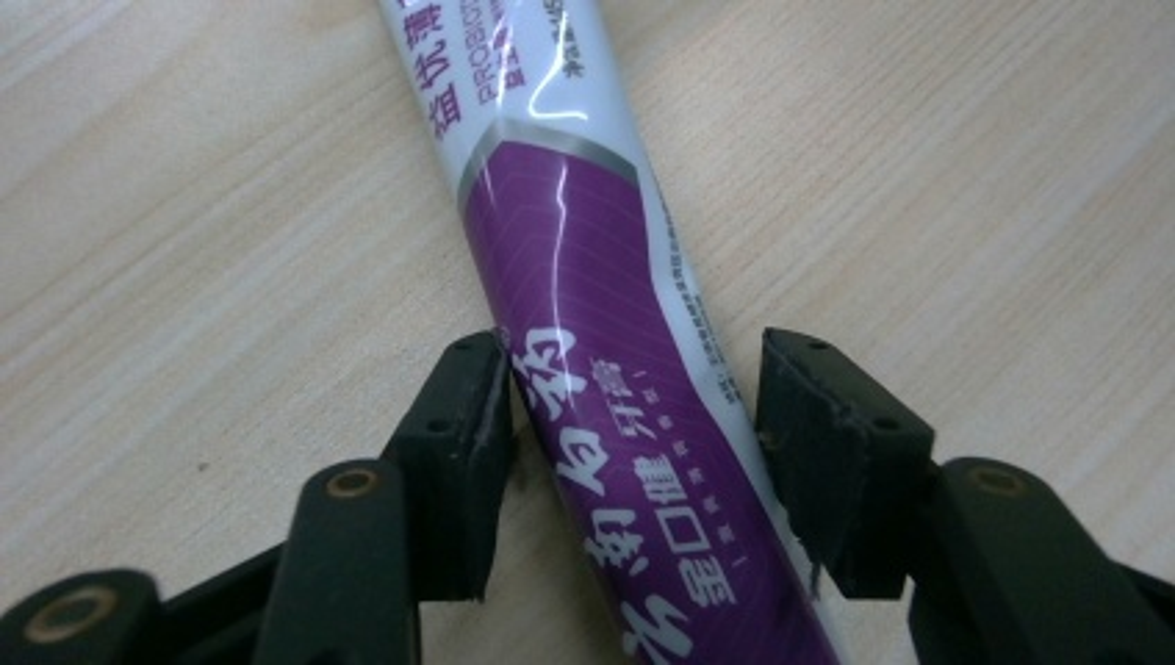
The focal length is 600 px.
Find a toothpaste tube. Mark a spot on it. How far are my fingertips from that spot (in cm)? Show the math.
Where the fingertips would meet: at (639, 372), depth ~ 11.4 cm
Toothpaste tube: at (638, 411), depth ~ 9.0 cm
Forward = object depth - fingertip depth = 9.0 - 11.4 = -2.4 cm
Right of the fingertips ~ -0.2 cm
Down from the fingertips ~ 0.4 cm
Distance = sqrt(forward**2 + right**2 + down**2) = sqrt((-2.4)**2 + (-0.2)**2 + 0.4**2) = 2.4 cm
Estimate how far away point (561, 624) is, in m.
0.10
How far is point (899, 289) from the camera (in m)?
0.12
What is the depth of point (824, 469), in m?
0.07
